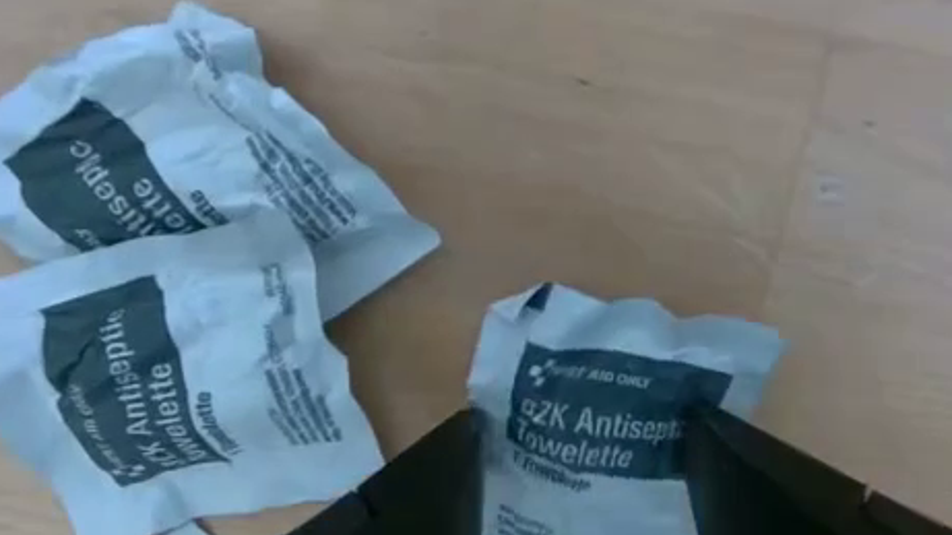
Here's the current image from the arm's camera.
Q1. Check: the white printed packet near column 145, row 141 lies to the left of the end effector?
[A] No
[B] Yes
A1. B

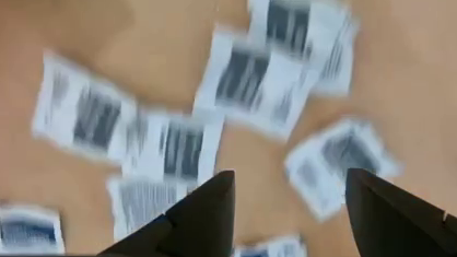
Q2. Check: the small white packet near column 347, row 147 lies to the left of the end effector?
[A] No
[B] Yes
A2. A

